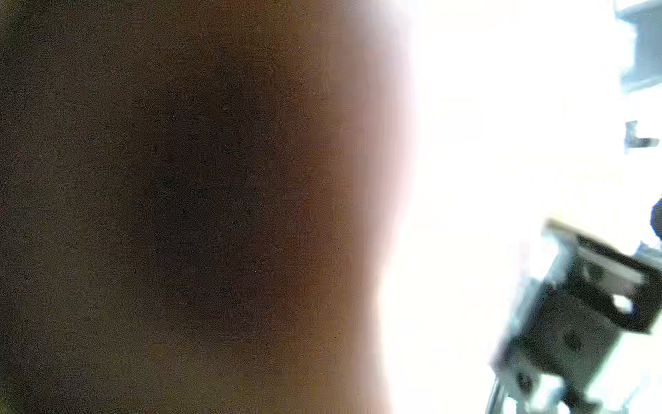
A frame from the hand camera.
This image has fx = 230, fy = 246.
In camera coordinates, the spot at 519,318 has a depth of 9.4 cm.
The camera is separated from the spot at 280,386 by 7.0 cm.
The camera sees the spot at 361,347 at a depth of 8.0 cm.
